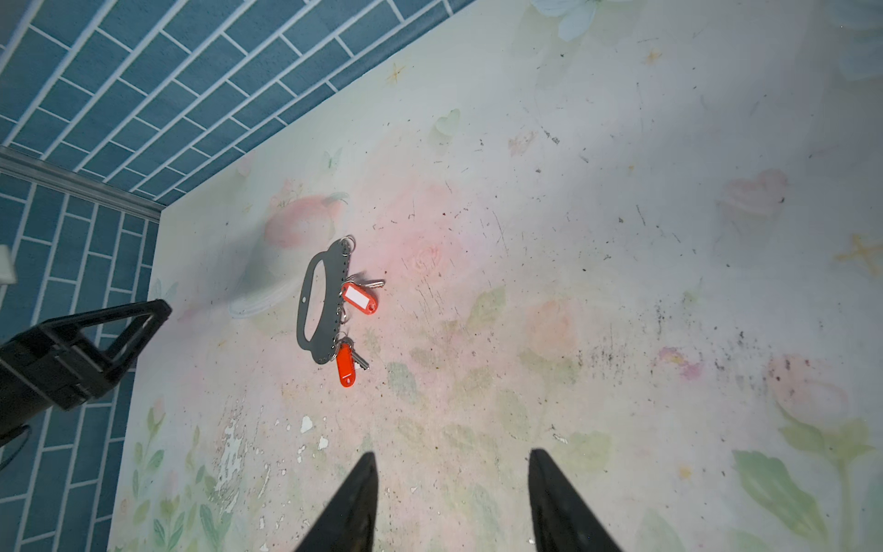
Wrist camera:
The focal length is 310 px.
(1) Give the depth of the orange-red key tag at 357,296 relative to the camera. Give it in millimeters. Tell me briefly.
Solution: Approximately 371 mm.
(2) Is the tool tip left of the orange-red key tag at 357,296? True or false?
Solution: false
